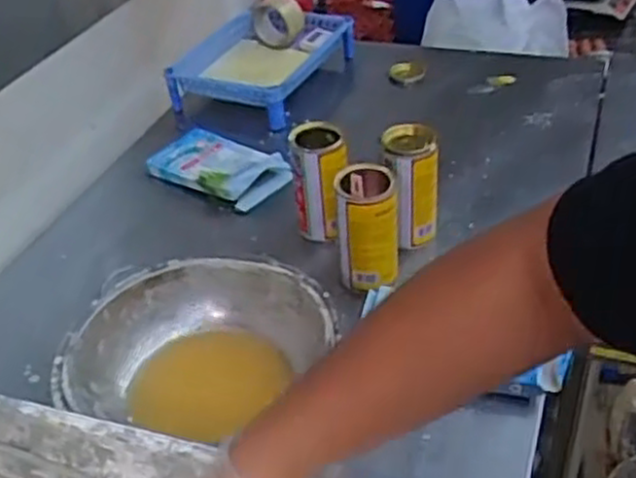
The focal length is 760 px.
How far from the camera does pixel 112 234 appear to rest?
102.9 cm

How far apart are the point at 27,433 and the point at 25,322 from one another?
32.7 centimetres

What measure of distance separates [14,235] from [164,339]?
0.655 metres

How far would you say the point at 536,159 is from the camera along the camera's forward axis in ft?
3.638

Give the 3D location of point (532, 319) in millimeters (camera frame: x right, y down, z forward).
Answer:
(124, 47, 447)

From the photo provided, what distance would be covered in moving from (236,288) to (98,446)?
23.9 centimetres

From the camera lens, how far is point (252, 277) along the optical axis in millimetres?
800

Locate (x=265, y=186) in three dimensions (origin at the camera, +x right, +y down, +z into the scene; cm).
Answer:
(-7.5, -7.5, 107.6)

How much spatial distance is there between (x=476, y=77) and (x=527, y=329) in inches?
33.78

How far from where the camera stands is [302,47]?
1.380 m

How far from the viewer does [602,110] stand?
1.160 m

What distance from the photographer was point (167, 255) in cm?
102.4

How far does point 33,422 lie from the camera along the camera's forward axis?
2.054ft

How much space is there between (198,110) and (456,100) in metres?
0.443

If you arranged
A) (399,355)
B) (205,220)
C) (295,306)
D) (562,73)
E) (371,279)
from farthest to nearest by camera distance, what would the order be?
(562,73) → (205,220) → (371,279) → (295,306) → (399,355)

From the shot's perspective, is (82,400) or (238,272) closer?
(82,400)

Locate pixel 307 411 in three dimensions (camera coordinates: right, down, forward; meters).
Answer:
(-0.006, 0.108, 0.477)

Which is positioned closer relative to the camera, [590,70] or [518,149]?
[518,149]

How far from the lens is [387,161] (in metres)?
0.897

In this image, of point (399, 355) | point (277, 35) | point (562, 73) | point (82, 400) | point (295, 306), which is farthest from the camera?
point (277, 35)

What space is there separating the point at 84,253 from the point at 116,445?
455 millimetres

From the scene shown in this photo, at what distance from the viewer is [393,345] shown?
454mm

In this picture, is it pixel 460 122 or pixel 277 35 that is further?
pixel 277 35
